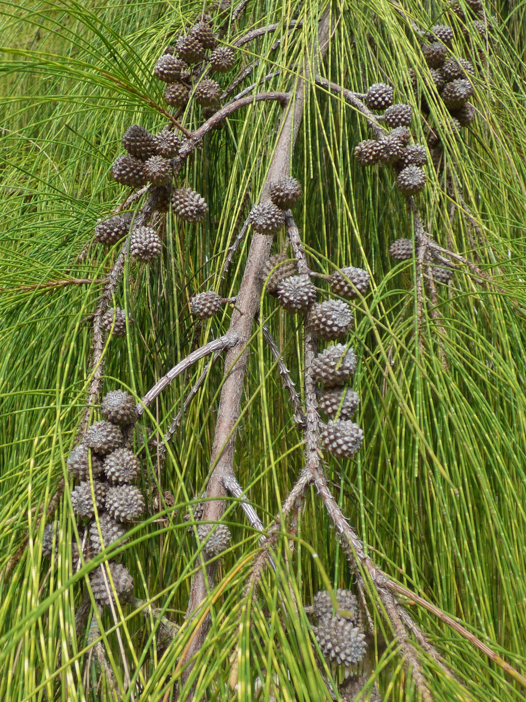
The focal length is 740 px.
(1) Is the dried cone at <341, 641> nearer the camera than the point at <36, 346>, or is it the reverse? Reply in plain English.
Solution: That would be the dried cone at <341, 641>.
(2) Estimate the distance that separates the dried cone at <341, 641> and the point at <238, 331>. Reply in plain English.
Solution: Roughly 0.177 m in a straight line.
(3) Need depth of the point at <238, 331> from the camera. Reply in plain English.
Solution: The depth is 0.421 m.
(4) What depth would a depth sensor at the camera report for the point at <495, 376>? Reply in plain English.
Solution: Its depth is about 0.376 m.
